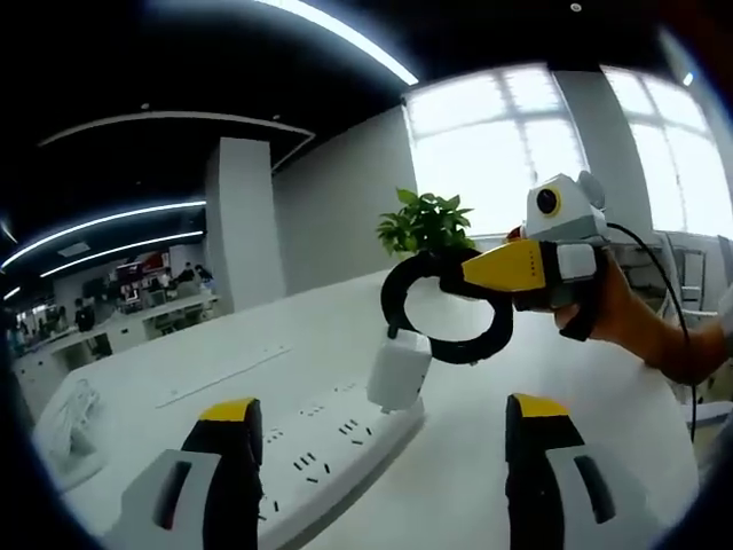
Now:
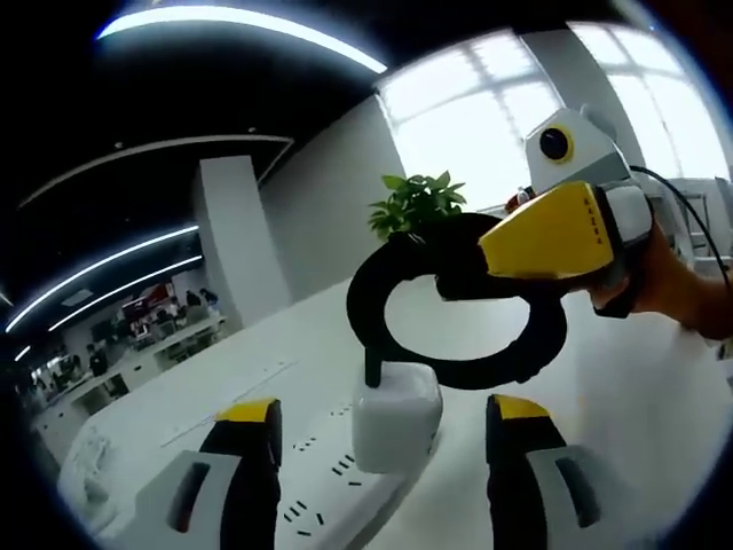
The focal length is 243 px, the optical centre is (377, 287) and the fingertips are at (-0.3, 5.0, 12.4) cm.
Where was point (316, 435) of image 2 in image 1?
[323, 405]
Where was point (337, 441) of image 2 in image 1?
[343, 409]
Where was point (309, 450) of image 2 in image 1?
[317, 416]
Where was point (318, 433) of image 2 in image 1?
[325, 403]
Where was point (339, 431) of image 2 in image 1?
[344, 402]
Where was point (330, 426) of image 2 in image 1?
[335, 399]
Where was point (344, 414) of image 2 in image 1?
[348, 390]
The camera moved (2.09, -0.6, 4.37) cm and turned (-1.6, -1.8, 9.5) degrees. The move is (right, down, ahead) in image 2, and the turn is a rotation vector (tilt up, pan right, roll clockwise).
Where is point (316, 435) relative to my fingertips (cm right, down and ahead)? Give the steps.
In image 1: (323, 405)
Lens distortion: too large to triangulate
Depth by eye ≈ 15.1 cm
Right of the camera ≈ -4.5 cm
Down from the camera ≈ 11.0 cm
From the fingertips = (right, down, depth) - fingertips = (-4.5, 11.0, 15.1) - (-0.3, 5.0, 12.4) = (-4.2, 6.0, 2.7) cm
Between the fingers? no
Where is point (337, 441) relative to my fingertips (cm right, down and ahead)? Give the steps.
In image 1: (343, 409)
Lens distortion: too large to triangulate
Depth by eye ≈ 13.6 cm
Right of the camera ≈ -2.6 cm
Down from the camera ≈ 10.2 cm
From the fingertips = (right, down, depth) - fingertips = (-2.6, 10.2, 13.6) - (-0.3, 5.0, 12.4) = (-2.3, 5.2, 1.2) cm
Between the fingers? no
